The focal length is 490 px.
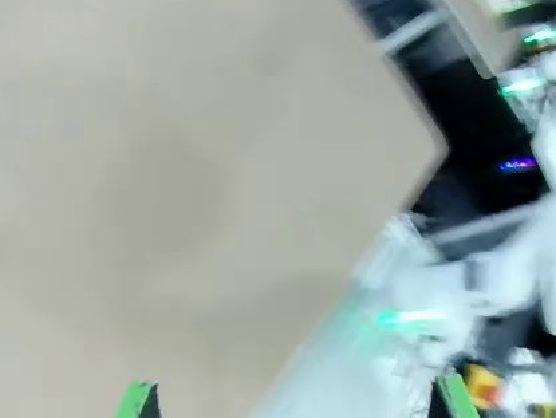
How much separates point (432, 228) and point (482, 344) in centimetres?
126.2

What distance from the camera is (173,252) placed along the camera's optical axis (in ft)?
1.681

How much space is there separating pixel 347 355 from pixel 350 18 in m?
0.624

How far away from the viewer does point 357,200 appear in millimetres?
721

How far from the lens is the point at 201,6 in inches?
25.54

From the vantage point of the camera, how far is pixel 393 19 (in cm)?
223.5

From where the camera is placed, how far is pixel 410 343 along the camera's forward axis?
0.888 metres

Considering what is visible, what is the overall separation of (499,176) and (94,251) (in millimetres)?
2257

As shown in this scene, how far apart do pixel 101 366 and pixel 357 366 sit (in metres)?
0.517

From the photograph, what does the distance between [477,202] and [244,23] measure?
2.132 meters

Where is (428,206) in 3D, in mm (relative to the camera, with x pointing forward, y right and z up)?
(2266, 721, 17)

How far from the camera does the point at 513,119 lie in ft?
5.669

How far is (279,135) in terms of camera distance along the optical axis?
661mm

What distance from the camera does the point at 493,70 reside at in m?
1.555

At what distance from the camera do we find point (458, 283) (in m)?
0.819

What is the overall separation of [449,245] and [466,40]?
1.033 metres

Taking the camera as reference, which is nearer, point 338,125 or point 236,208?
point 236,208

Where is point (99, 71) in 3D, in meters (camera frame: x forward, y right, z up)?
(0.520, -0.204, 0.160)

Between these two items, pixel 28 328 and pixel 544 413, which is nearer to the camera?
pixel 28 328

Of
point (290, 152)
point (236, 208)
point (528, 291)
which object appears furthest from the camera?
point (528, 291)

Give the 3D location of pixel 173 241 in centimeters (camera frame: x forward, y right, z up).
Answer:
(51.6, -11.3, -3.4)

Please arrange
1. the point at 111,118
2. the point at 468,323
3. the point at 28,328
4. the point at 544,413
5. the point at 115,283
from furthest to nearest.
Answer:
the point at 544,413
the point at 468,323
the point at 111,118
the point at 115,283
the point at 28,328

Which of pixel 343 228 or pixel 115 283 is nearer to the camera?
pixel 115 283
